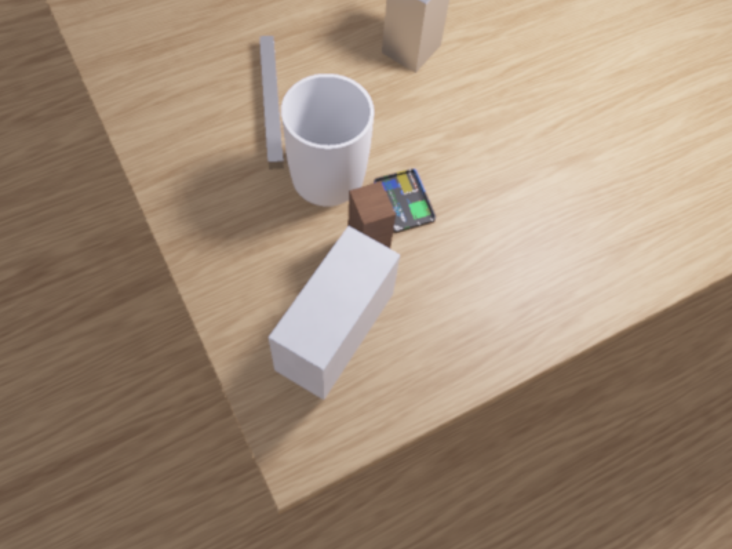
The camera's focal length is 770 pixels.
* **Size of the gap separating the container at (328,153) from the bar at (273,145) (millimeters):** 12 mm
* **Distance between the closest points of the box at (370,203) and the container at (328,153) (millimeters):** 45 mm
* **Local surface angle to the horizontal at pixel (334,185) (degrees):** 87°
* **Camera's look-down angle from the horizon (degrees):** 64°
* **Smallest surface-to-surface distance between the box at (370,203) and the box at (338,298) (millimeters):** 14 mm
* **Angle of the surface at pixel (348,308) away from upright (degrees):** 90°
